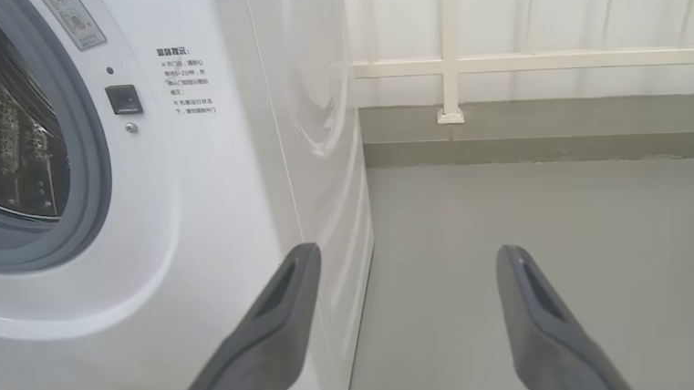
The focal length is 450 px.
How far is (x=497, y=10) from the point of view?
101.6 cm

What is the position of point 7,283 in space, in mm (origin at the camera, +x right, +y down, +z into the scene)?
(-332, 87, 471)

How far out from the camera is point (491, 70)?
100.6 cm

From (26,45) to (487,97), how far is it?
1.053 meters

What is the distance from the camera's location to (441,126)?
3.548ft

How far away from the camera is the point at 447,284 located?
738 millimetres

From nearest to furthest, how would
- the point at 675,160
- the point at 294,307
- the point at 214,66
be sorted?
the point at 294,307, the point at 214,66, the point at 675,160

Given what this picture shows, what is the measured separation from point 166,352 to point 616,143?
3.193 feet

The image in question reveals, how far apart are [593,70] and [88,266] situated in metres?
1.159

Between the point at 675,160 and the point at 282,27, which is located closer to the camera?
the point at 282,27

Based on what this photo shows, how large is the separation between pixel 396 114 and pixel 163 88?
3.026 feet

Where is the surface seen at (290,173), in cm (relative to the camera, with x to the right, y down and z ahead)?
(-4.7, -1.8, 38.7)

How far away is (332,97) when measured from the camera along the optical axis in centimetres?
54.0

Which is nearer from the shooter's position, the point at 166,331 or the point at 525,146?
the point at 166,331

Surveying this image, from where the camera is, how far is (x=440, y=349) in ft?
2.085

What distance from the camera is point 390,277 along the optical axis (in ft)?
2.536

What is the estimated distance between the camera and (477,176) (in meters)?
0.999

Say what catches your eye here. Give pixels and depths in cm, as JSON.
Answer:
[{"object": "low grey kerb", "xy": [634, 131], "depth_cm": 95.8}, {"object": "white rail", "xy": [634, 55], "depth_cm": 94.7}]
